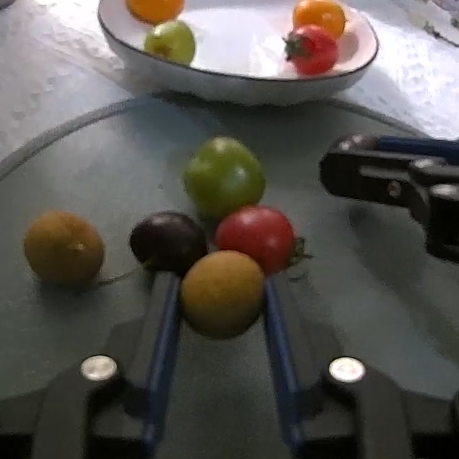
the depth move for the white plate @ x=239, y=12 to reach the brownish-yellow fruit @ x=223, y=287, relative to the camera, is closer
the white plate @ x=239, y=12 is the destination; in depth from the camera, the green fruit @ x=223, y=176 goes farther
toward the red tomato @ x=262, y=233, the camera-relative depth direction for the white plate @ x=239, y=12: closer
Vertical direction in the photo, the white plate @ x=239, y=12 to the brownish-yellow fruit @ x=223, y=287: down.
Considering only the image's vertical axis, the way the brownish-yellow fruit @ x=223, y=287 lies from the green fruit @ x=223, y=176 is down.
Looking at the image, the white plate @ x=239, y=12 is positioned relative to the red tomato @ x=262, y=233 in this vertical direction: up.
